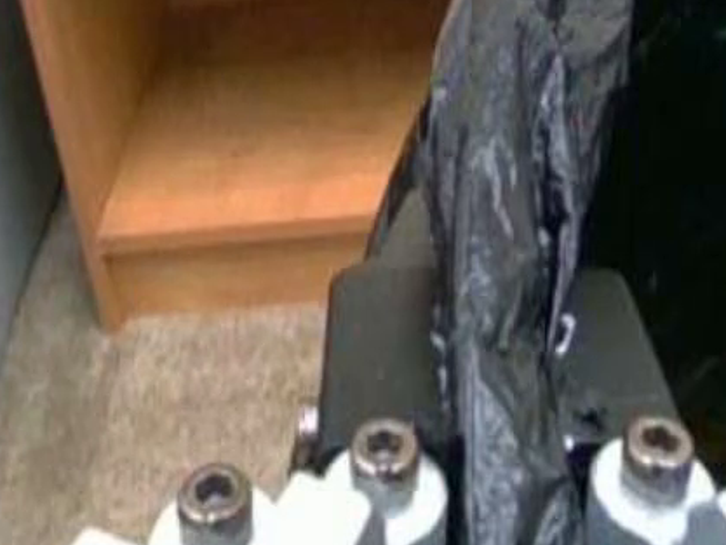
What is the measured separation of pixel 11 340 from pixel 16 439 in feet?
0.273

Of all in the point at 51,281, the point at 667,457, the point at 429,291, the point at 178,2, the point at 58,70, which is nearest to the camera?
the point at 667,457

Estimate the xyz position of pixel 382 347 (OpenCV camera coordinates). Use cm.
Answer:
(0.2, 0.7, 11.2)

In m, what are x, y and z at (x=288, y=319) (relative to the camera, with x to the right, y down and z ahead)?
(-0.059, 0.027, 0.662)

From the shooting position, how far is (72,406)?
62.2 centimetres

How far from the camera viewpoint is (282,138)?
0.694 m

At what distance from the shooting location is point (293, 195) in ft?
2.112

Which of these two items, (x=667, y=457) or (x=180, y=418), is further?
(x=180, y=418)

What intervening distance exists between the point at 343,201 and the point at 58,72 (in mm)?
209

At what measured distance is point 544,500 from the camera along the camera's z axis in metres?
0.094

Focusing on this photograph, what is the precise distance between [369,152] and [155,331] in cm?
19.7

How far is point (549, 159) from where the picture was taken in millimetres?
110

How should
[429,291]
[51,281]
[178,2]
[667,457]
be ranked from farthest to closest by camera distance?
[178,2] → [51,281] → [429,291] → [667,457]

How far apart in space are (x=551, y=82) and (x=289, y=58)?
2.230 ft

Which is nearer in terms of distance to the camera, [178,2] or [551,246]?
[551,246]

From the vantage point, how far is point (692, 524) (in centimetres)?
8.6

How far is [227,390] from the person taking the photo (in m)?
0.622

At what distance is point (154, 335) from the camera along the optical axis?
0.662 m

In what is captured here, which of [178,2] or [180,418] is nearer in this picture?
[180,418]

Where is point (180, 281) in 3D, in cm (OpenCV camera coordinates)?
(-14.1, 0.4, 65.9)

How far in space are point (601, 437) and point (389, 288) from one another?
34 millimetres

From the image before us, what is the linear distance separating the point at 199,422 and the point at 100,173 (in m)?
0.162

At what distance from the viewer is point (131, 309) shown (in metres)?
0.672
